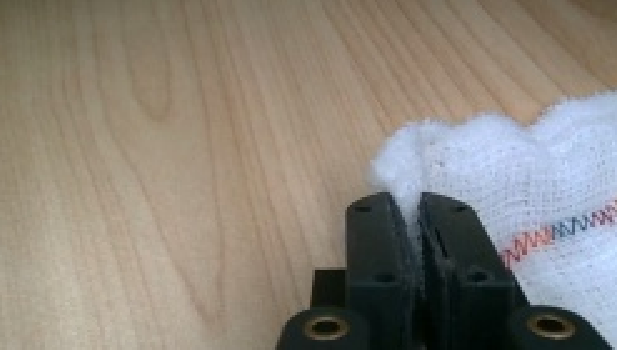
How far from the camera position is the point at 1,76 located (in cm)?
13.1

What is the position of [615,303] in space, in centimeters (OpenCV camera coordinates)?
(6.7, 2.8, 11.2)

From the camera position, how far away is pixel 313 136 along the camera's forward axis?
128 millimetres

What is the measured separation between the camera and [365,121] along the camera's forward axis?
0.131 meters

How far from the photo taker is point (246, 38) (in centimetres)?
14.0

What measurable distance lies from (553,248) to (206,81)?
8.8cm

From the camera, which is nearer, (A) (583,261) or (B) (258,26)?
(A) (583,261)

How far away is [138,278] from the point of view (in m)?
0.110

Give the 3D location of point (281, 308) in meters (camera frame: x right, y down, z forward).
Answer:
(-0.005, 0.027, 0.108)

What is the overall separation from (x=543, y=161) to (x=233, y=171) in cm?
7.3

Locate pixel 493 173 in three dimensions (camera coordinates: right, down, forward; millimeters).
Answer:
(36, 0, 102)

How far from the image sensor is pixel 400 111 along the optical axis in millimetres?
133

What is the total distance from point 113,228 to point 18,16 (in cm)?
6.3

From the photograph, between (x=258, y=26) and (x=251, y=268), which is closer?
(x=251, y=268)

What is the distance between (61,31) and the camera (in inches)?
5.44

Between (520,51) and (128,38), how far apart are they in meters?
0.102

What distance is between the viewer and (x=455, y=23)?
0.148m

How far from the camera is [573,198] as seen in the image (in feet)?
0.402

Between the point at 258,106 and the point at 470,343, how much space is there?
0.079 meters

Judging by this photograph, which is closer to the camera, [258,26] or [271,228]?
[271,228]

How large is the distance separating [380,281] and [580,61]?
106mm
